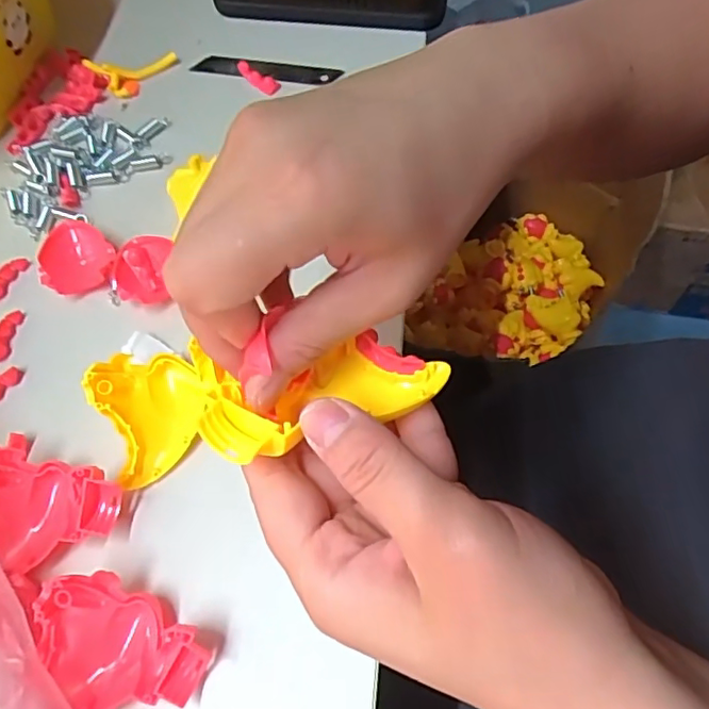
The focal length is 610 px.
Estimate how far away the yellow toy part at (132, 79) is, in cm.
40.7
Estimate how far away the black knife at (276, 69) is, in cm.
40.7
